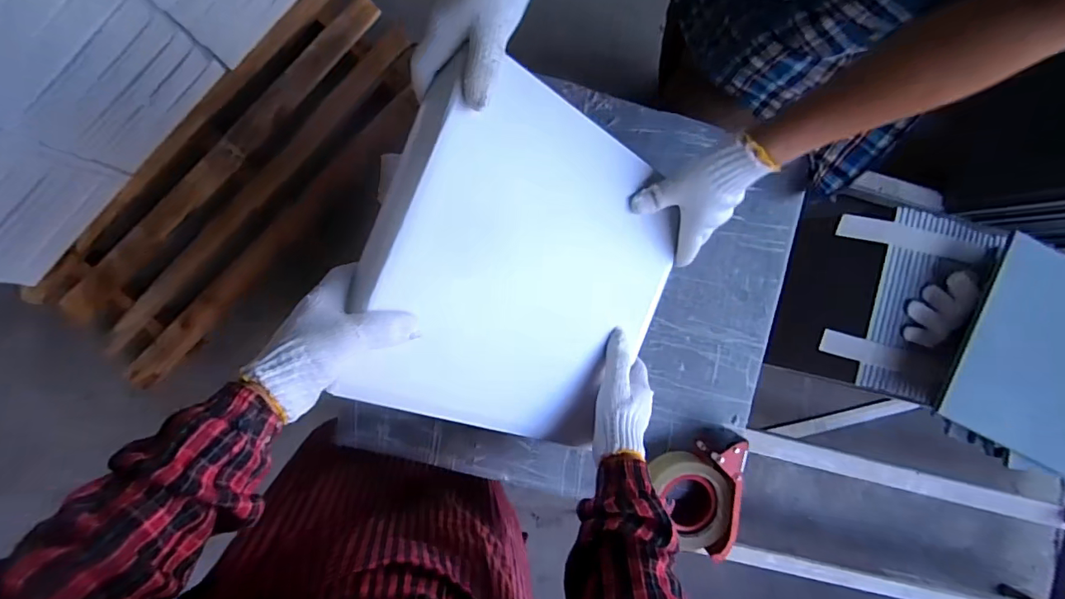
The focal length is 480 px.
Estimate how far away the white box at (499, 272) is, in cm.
48.5
